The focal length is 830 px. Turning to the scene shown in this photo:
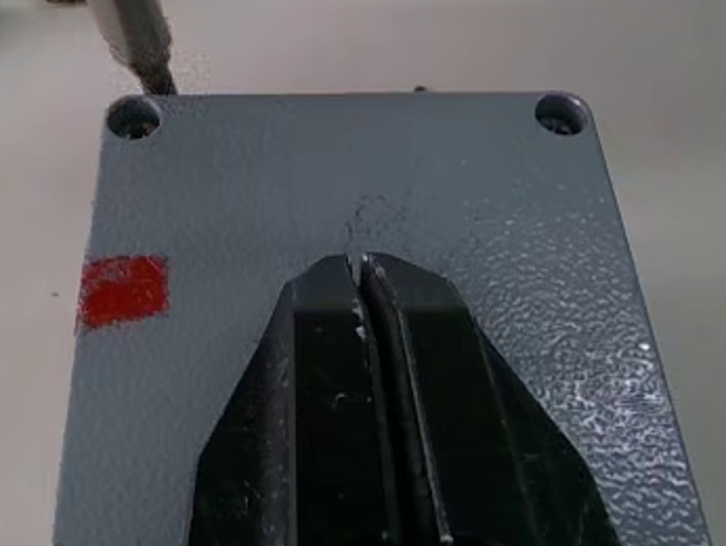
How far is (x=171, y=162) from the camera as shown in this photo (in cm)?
11.3

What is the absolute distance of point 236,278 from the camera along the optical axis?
0.106 metres

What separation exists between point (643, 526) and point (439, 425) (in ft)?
0.116

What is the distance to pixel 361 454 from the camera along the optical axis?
0.066m

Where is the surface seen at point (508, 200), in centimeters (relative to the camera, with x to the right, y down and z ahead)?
(2.0, -1.0, 11.5)

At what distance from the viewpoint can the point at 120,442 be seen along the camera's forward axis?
93mm

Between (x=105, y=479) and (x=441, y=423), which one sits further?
(x=105, y=479)

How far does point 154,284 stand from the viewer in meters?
0.104

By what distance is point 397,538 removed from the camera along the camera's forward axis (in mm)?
62

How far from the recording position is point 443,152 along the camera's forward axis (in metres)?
0.118

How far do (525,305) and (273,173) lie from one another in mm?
38

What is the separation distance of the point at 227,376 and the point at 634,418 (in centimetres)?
4.7

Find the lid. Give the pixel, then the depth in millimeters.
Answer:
(257, 219), 110 millimeters

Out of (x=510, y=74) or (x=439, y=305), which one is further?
(x=510, y=74)

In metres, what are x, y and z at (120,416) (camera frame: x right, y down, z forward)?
(-0.028, 0.017, 0.095)

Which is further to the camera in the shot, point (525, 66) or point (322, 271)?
point (525, 66)

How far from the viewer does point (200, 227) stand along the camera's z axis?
0.356ft
